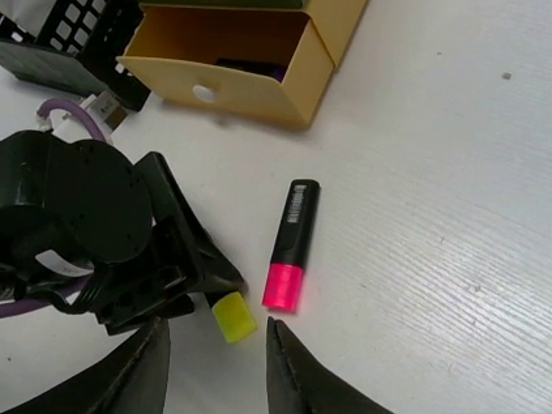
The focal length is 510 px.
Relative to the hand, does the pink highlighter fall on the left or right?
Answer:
right
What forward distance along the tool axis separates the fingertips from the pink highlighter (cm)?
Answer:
18.2 cm
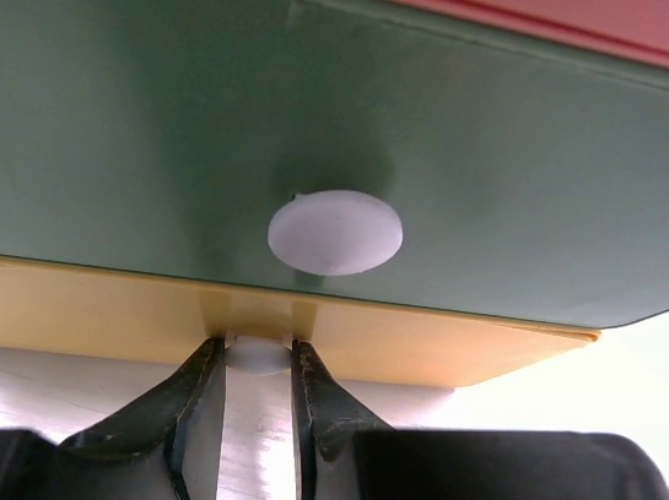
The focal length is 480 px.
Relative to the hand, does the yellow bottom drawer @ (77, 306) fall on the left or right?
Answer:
left
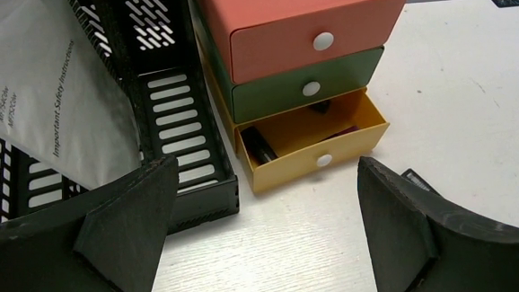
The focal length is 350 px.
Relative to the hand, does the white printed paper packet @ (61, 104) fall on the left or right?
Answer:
left
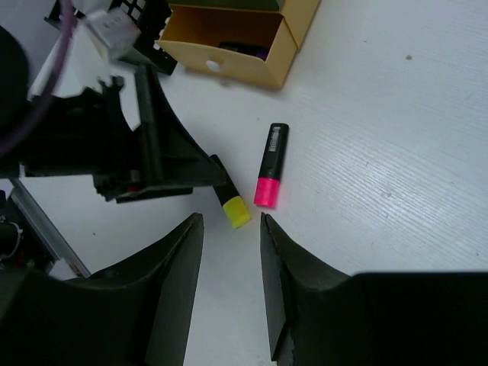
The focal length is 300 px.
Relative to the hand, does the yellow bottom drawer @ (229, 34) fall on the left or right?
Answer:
left
